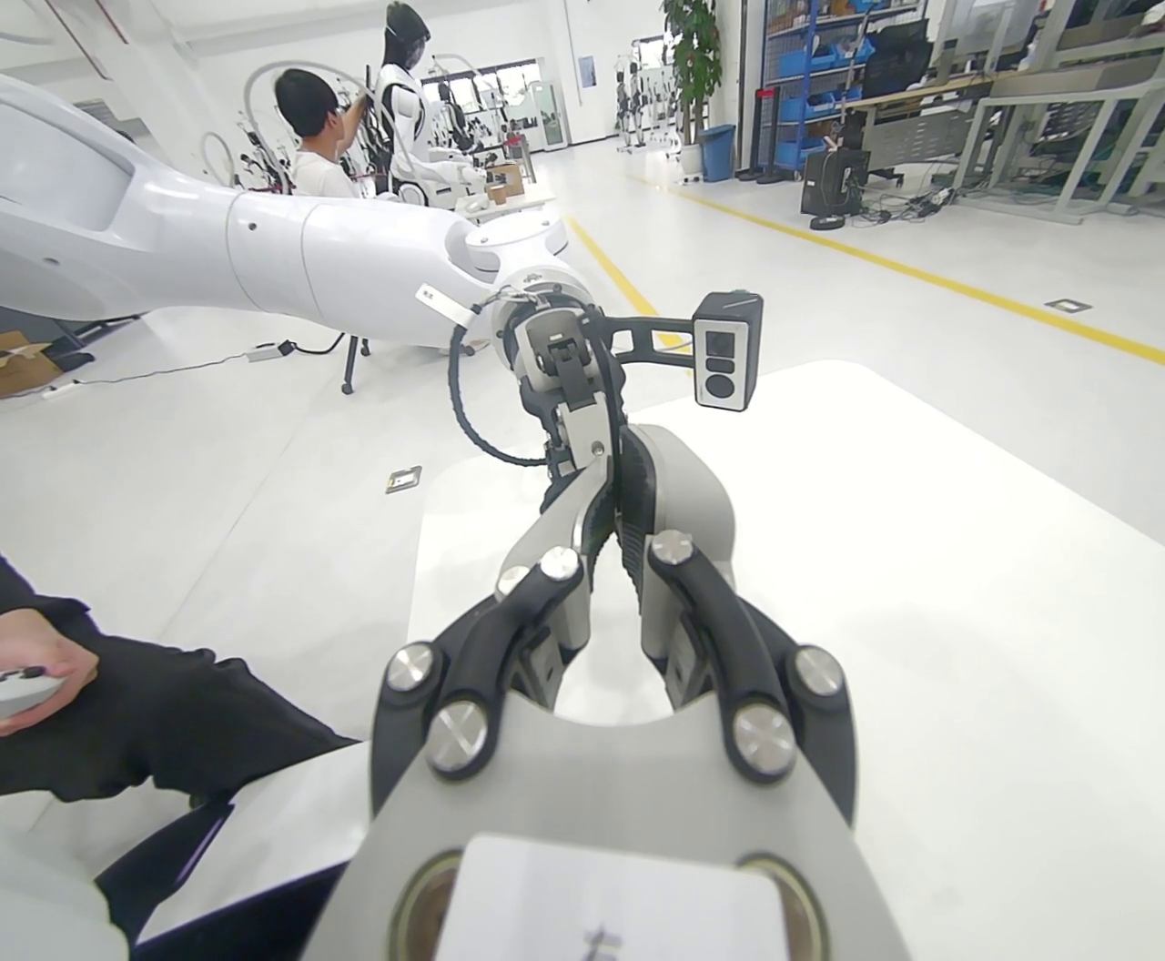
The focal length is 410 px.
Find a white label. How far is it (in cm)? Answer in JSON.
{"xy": [523, 899], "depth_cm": 4.4}
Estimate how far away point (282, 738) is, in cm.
60.0
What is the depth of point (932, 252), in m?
2.464
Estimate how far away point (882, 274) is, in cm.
234.2
